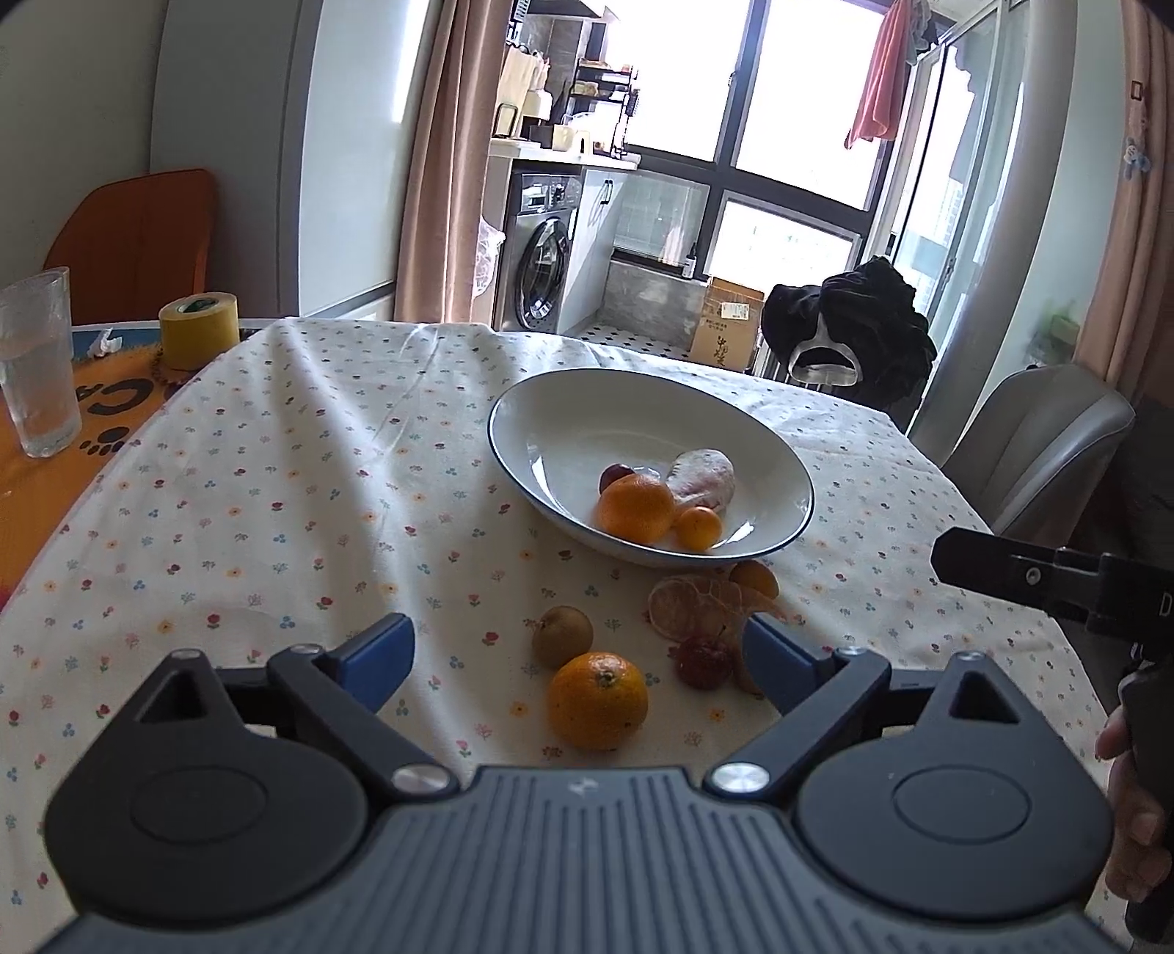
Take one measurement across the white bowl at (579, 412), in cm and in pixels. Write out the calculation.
Physical size ≈ 19.8 cm
Opposite edges: (491, 410), (804, 530)
Size in pixels = √((804 - 491)² + (530 - 410)²) = 335 px
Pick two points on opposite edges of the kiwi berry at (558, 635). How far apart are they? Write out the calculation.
Physical size ≈ 2.8 cm
Opposite edges: (532, 652), (588, 618)
Size in pixels = √((588 - 532)² + (652 - 618)²) = 66 px
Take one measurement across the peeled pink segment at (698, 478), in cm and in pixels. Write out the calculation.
Physical size ≈ 4.4 cm
Opposite edges: (668, 473), (734, 484)
Size in pixels = √((734 - 668)² + (484 - 473)²) = 67 px
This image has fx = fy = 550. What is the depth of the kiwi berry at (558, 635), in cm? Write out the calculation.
Depth = focal length × physical size / size in pixels = 550 × 2.8 / 66 = 23.3 cm
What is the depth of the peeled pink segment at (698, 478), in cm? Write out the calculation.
Depth = focal length × physical size / size in pixels = 550 × 4.4 / 67 = 36.1 cm
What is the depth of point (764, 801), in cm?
5.5
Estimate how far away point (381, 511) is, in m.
0.276
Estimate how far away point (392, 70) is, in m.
0.801
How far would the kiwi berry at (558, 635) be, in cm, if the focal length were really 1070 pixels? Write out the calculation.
Depth = focal length × physical size / size in pixels = 1070 × 2.8 / 66 = 45.4 cm
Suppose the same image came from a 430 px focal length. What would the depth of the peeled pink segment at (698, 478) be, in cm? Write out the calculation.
Depth = focal length × physical size / size in pixels = 430 × 4.4 / 67 = 28.2 cm
